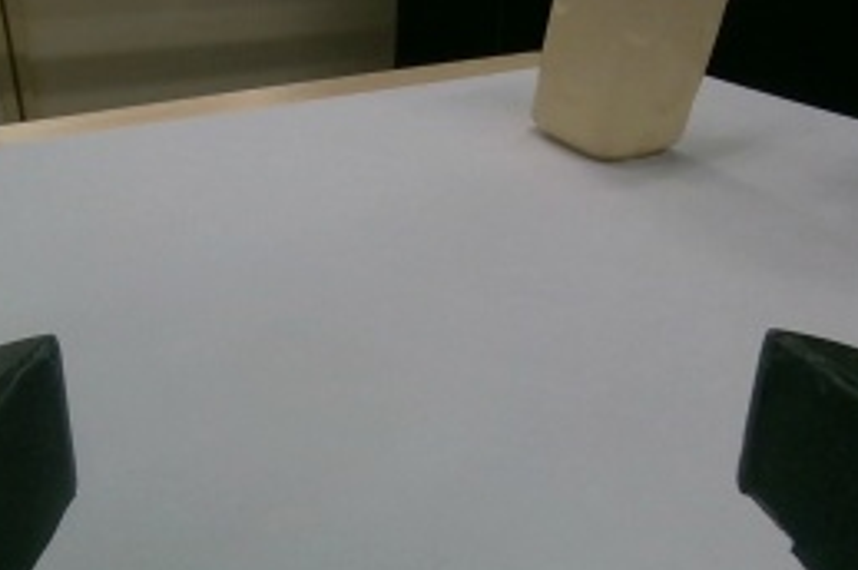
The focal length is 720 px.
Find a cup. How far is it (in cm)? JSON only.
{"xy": [631, 54], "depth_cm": 41.6}
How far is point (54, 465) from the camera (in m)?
0.085
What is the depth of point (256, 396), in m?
0.248
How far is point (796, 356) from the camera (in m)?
0.083
